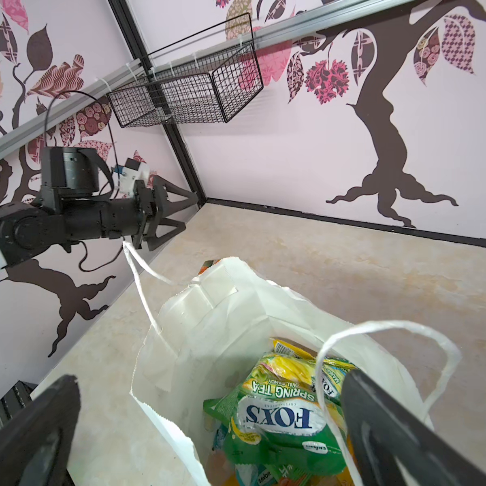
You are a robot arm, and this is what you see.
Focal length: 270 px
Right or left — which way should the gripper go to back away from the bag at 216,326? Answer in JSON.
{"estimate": "left"}

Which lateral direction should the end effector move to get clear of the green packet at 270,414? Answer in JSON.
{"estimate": "left"}

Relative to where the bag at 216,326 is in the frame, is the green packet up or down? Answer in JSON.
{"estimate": "down"}

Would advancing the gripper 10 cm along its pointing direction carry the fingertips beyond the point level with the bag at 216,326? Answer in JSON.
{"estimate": false}

